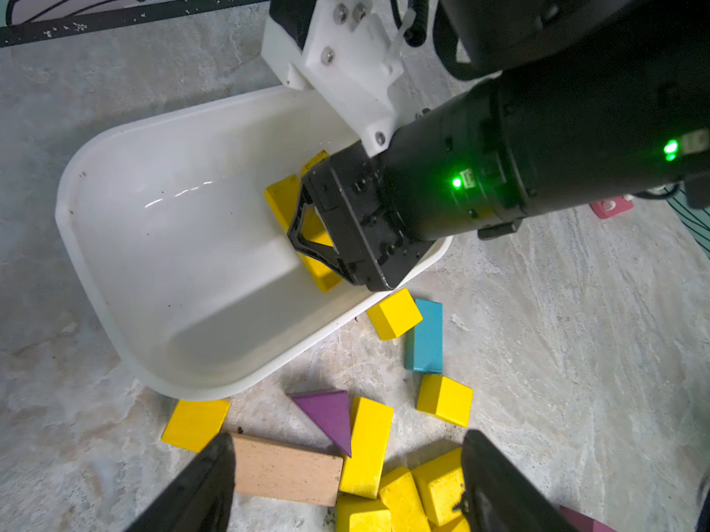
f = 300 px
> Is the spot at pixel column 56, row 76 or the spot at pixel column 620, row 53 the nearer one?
The spot at pixel column 620, row 53 is closer.
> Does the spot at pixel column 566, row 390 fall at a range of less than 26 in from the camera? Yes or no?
yes
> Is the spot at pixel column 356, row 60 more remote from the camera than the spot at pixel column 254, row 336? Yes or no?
no
